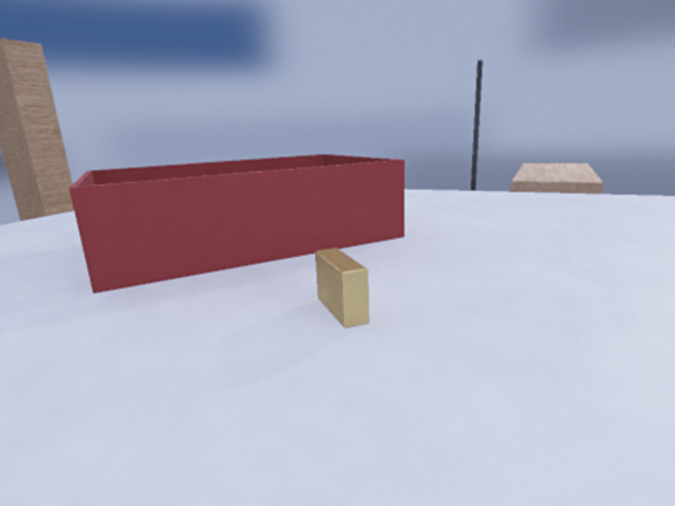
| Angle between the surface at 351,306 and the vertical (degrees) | 0 |
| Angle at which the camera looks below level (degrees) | 17 |
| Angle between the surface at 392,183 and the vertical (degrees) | 0 |
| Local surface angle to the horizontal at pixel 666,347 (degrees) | 0 |
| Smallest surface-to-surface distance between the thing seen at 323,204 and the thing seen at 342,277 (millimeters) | 109 |
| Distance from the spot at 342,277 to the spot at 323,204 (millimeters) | 175 |
